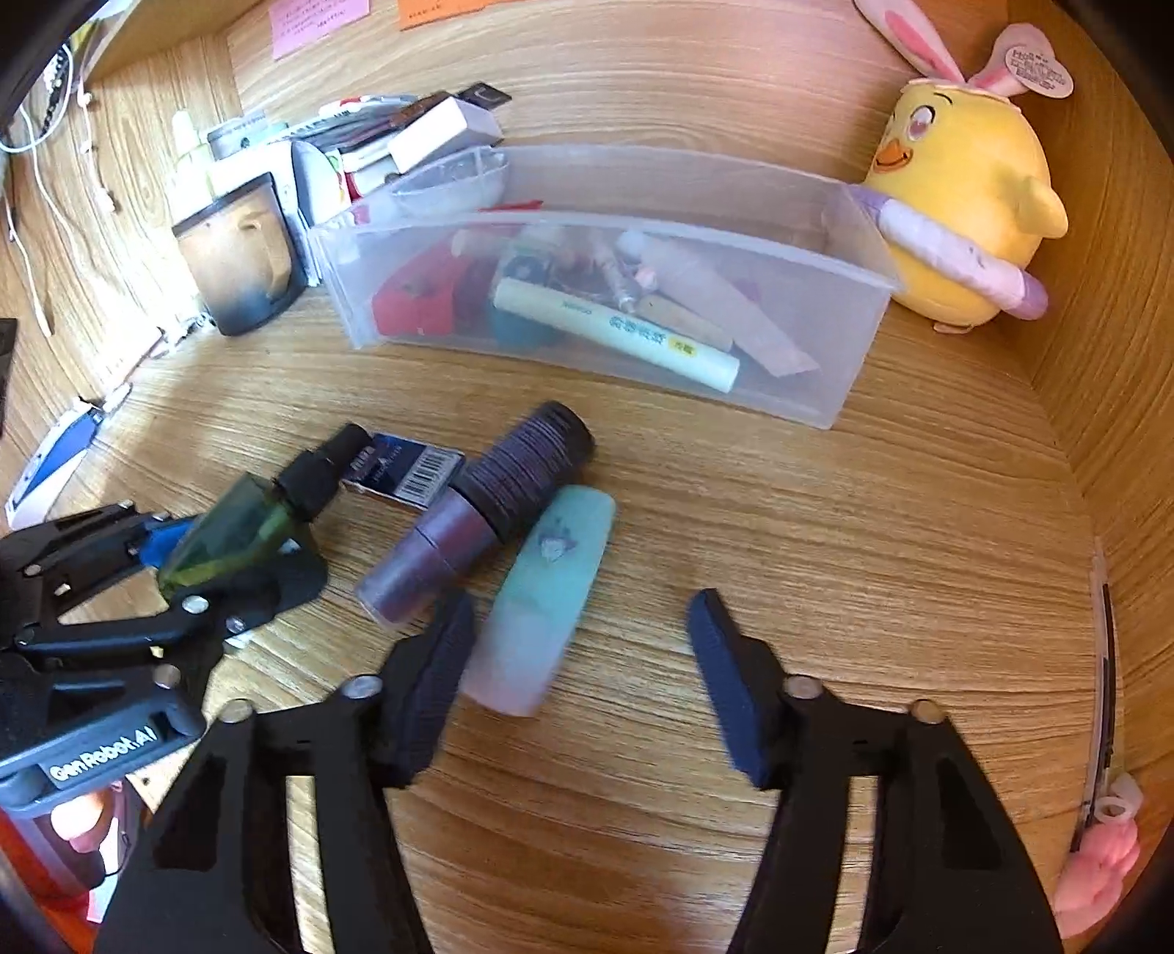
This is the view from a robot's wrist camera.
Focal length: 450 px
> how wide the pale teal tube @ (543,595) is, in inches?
1
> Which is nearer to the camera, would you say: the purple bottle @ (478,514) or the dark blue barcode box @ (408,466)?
purple bottle
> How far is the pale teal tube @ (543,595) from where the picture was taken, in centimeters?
12
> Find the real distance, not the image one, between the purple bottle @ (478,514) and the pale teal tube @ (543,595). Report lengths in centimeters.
3
